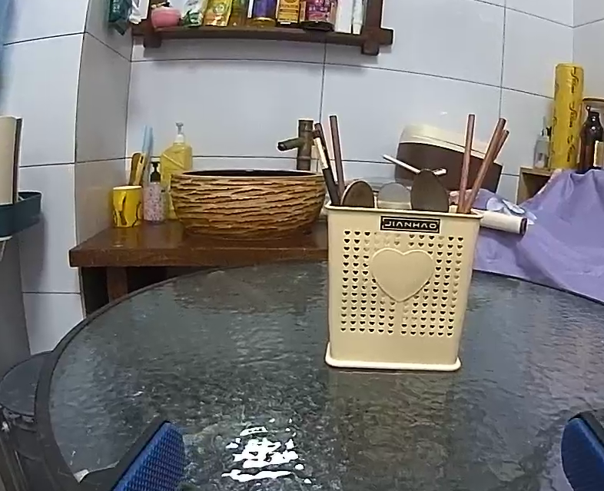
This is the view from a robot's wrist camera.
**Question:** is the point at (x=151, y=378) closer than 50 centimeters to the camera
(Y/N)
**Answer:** Y

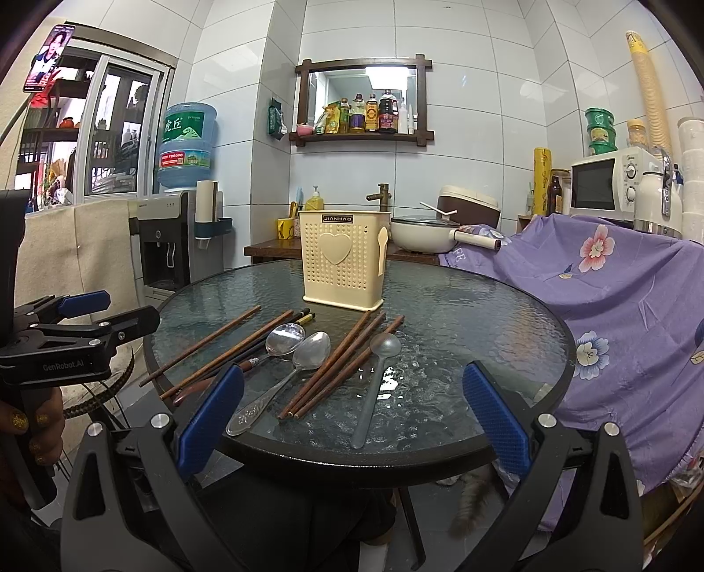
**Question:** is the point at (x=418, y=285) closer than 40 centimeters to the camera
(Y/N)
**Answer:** N

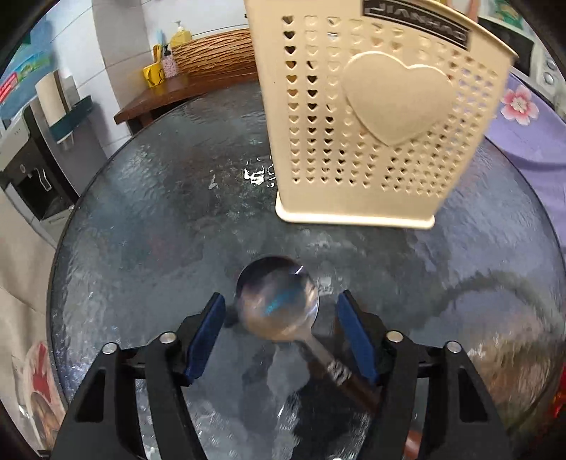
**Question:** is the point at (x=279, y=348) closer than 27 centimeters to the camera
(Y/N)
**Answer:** Y

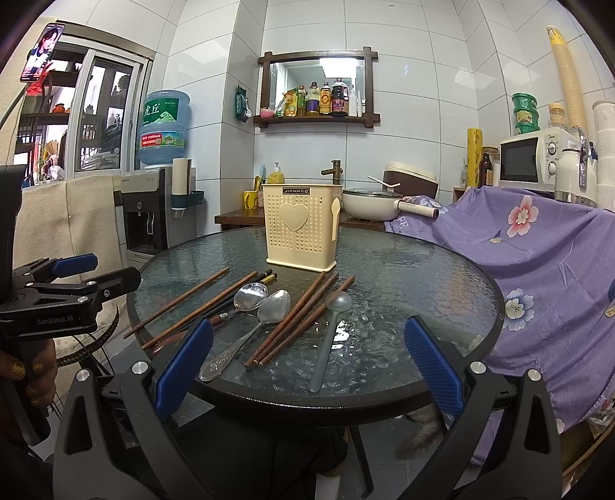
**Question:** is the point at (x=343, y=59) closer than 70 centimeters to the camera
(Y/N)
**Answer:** N

